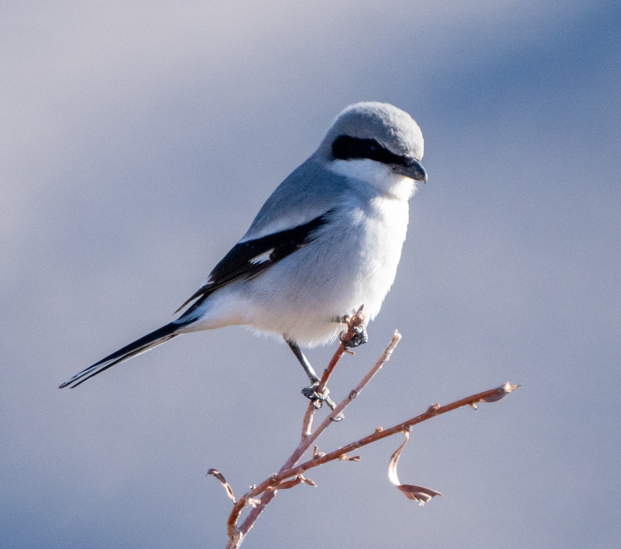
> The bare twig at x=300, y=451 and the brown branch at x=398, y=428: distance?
5.1 centimeters
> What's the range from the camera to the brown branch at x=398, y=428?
53.9 centimeters
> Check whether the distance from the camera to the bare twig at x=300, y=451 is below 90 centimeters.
yes
